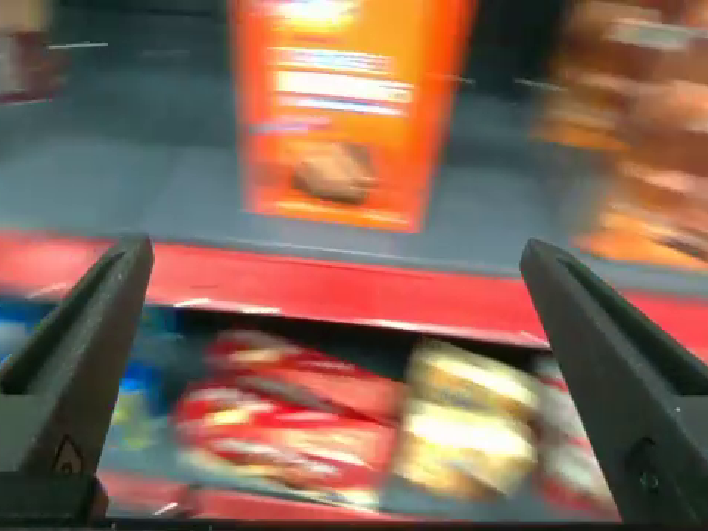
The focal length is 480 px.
Query: how far away is pixel (693,503) from the camera in this shot
Report lengths in cm. Number only.
Result: 7.4
Query: how far away is pixel (103,207) from the camera in this shot
Report lengths in cm. Number only.
Result: 34.1
Query: how far away is pixel (232,123) from the camera in this shot
Report lengths in cm. Number only.
Result: 42.4
Query: how far away is pixel (191,118) from the camera in this shot
Report lengths in cm. Number only.
Result: 42.5
Query: how far away is pixel (14,415) from the camera in this shot
Report lengths in cm. Number only.
Result: 6.6
Query: how far away is pixel (220,80) from the camera in this shot
Report lengths in cm. Number only.
Result: 46.8
Query: how far pixel (658,463) from pixel (693,503)
Report lengths in cm. Number only.
Result: 0.8
Query: How far does pixel (658,463) lie from the point of view of this shot, in cm? Number only.
Result: 8.1
